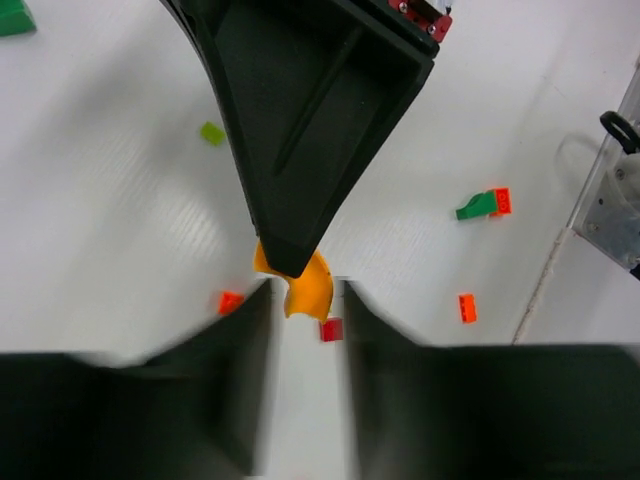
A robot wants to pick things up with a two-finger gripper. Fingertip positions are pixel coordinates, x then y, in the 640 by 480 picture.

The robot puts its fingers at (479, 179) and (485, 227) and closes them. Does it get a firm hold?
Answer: Yes

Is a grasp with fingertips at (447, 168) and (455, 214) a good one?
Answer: No

